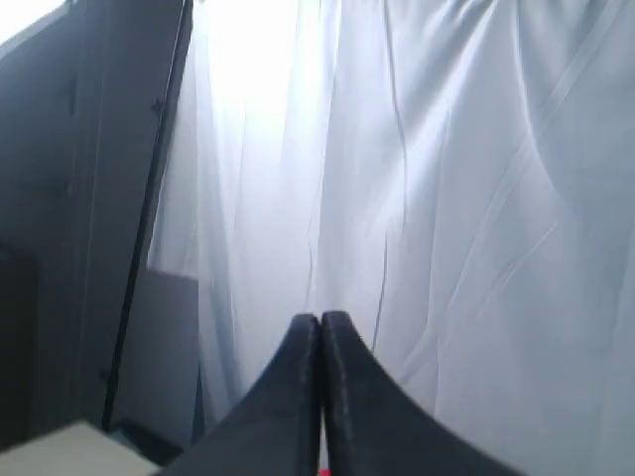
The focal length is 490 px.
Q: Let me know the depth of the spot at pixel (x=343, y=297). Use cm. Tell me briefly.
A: In camera coordinates, the spot at pixel (x=343, y=297) has a depth of 86.4 cm.
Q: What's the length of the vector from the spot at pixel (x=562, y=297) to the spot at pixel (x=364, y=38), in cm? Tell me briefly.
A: The distance from the spot at pixel (x=562, y=297) to the spot at pixel (x=364, y=38) is 49.9 cm.
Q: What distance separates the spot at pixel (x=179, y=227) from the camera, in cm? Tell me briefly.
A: In camera coordinates, the spot at pixel (x=179, y=227) has a depth of 117.5 cm.
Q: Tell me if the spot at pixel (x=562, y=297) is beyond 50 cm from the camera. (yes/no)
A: yes
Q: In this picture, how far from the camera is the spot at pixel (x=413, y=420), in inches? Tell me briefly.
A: The z-distance from the camera to the spot at pixel (x=413, y=420) is 2.8 in.
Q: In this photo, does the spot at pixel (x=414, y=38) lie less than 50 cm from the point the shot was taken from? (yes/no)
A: no
